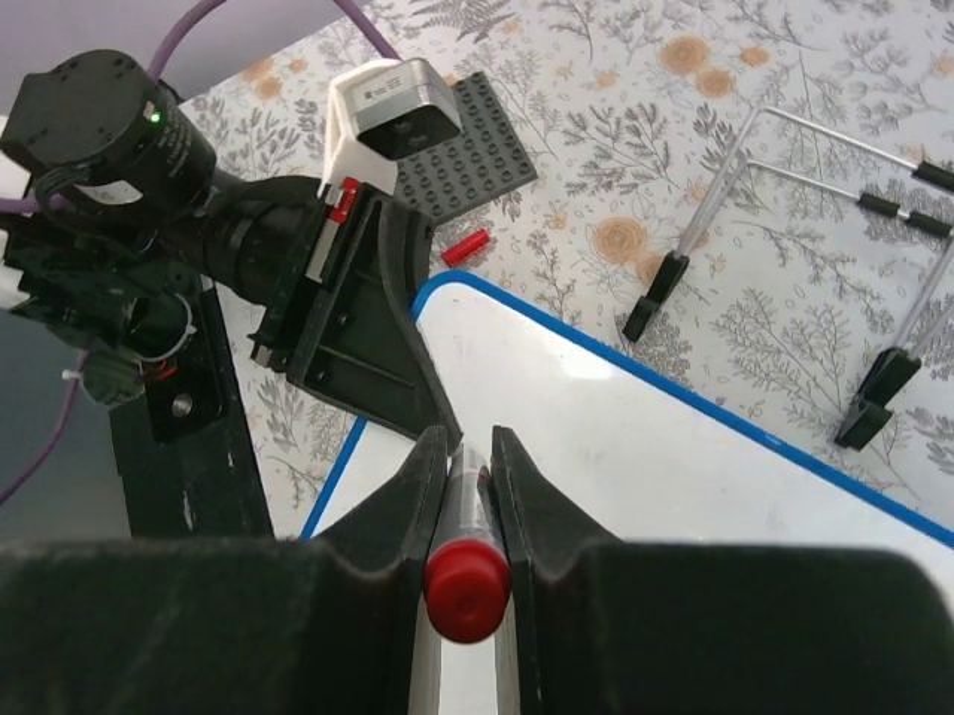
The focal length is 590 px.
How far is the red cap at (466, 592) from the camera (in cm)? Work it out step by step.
Real size ≈ 1.2 cm
Edges: (466, 539), (466, 642)
Size in the image = 642 - 539 = 103 px
Depth = focal length * real size / size in the image = 590 * 1.2 / 103 = 6.9 cm
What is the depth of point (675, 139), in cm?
47.0
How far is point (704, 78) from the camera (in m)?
0.481
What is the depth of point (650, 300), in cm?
41.2
